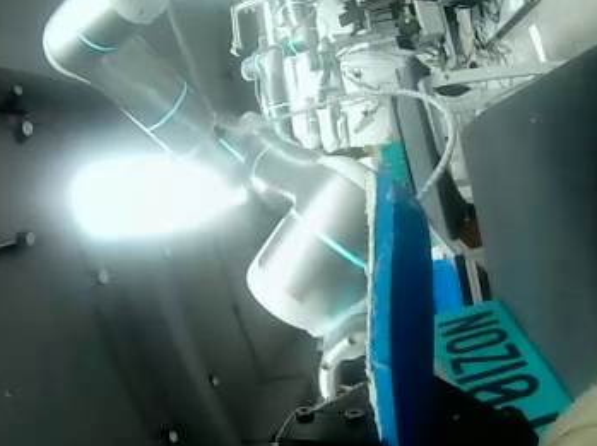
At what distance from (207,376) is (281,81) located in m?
2.48

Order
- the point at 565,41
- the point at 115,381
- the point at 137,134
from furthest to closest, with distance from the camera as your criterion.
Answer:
the point at 137,134 > the point at 115,381 > the point at 565,41

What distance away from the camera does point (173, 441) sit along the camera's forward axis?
2.31 metres

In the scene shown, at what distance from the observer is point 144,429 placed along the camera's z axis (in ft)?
6.95

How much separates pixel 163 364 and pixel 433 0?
313.1 centimetres

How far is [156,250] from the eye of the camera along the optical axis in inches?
109.37

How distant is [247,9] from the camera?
1.78m

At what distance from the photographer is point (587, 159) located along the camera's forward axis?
20.7 centimetres

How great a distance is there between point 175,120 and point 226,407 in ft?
10.63

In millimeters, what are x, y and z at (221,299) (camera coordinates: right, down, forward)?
(-816, 757, 3608)

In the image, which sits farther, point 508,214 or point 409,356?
point 508,214

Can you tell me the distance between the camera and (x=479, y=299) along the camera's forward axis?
1229mm

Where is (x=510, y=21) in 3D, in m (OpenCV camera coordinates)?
(0.995, -1.090, 1.424)

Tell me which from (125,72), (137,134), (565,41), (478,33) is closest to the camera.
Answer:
(125,72)

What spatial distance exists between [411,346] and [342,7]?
3574mm

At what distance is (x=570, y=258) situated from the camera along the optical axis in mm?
270

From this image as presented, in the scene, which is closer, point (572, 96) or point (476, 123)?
point (572, 96)

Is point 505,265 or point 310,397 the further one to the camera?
point 310,397

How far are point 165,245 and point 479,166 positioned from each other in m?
2.88

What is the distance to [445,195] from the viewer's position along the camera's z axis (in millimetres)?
1176

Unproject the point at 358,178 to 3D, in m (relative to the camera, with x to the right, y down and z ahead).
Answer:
(0.057, -0.043, 0.348)

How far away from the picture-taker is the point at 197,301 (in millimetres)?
3262

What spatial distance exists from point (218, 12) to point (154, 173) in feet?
10.16
